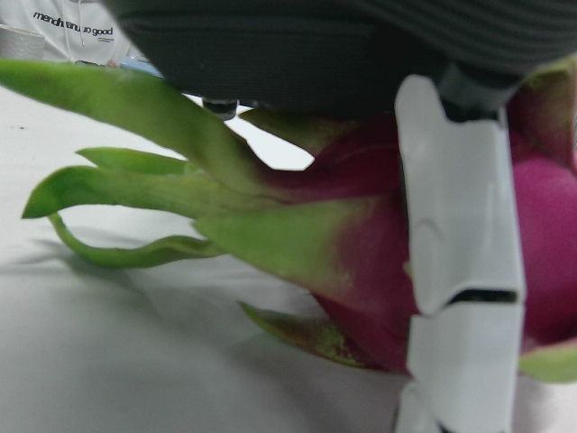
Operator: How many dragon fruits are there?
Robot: One
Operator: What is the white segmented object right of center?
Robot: It is a finger of the robot hand.
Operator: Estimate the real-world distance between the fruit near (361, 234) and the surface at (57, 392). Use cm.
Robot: roughly 9.1 cm
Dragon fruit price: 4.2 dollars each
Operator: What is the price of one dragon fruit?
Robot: 4.2 dollars
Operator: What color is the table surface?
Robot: White
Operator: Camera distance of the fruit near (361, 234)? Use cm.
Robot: Its depth is about 9.5 cm.
